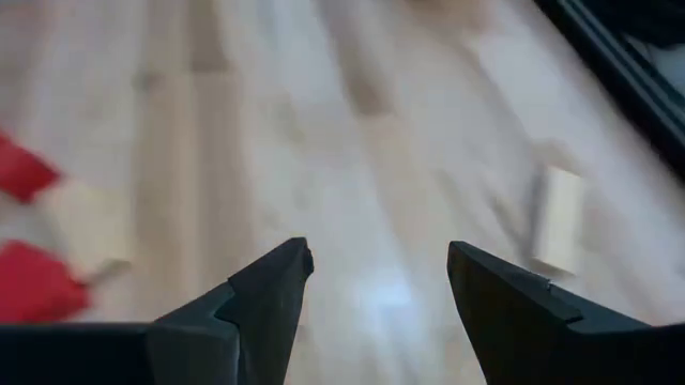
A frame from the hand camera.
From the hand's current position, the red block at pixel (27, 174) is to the left.
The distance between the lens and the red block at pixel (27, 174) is 23.9 cm.
